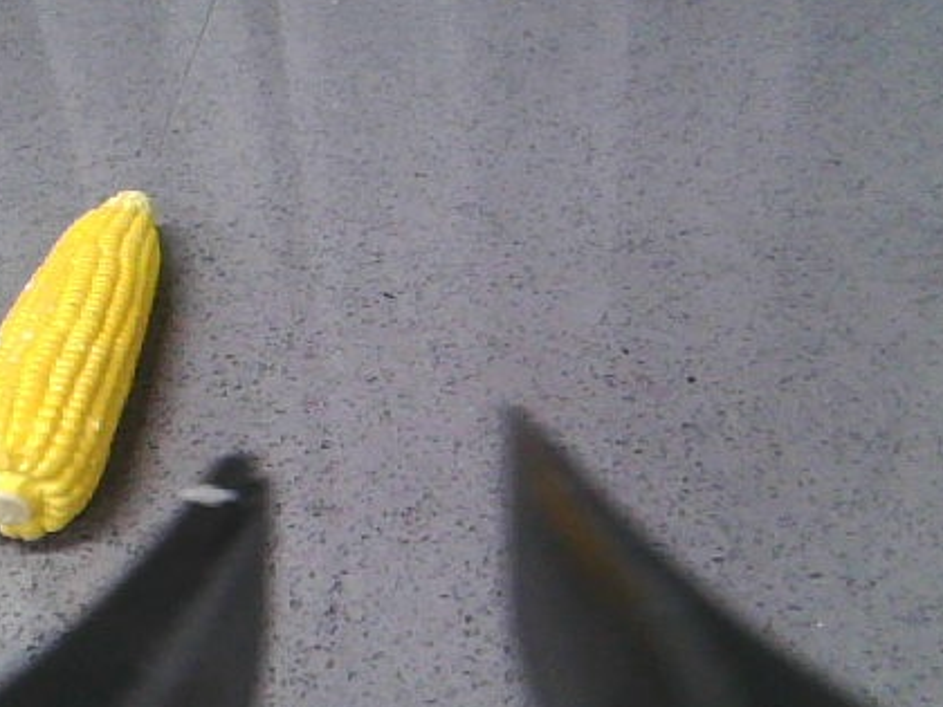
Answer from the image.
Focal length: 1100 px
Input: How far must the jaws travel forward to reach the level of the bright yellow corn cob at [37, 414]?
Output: Something like 20.8 centimeters.
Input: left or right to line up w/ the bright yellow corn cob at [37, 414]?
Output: Left, as far as I can tell.
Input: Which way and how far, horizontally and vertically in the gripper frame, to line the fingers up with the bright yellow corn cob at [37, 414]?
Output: Move 11.0 centimeters left and 10.6 centimeters down.
